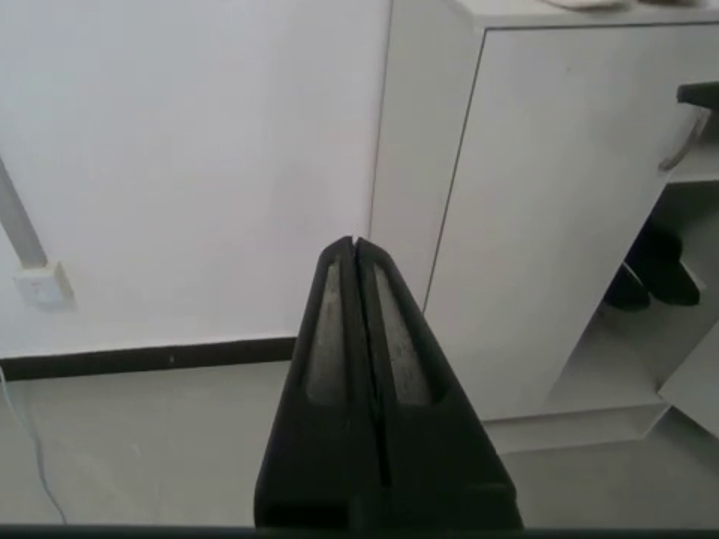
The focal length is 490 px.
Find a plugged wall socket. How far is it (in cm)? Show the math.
Pixel: (41, 283)
Endpoints: (20, 291), (66, 280)
Size in pixels = √((66 - 20)² + (291 - 280)²) = 47 px
Physical size ≈ 8.0 cm
Depth = focal length · physical size / size in pixels = 490 · 8.0 / 47 = 83.4 cm
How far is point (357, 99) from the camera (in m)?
0.739
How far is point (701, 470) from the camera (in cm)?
97.4
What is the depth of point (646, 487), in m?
0.946
